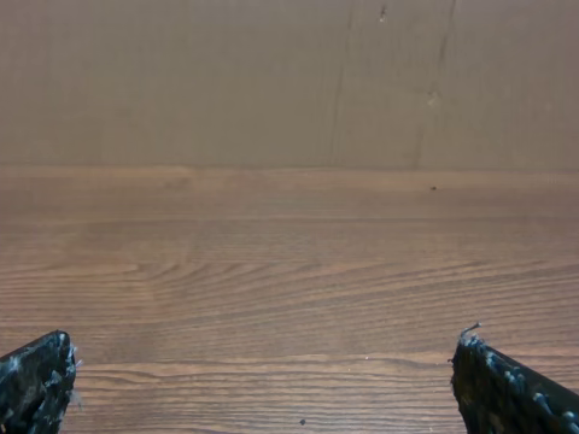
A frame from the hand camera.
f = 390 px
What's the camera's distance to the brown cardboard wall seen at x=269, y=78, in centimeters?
56

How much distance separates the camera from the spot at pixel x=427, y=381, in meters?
0.30

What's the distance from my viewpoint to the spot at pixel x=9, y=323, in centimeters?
31

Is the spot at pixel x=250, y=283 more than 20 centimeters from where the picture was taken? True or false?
True

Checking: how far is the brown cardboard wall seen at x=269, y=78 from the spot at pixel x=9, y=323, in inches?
17

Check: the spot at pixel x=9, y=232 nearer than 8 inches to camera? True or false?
False

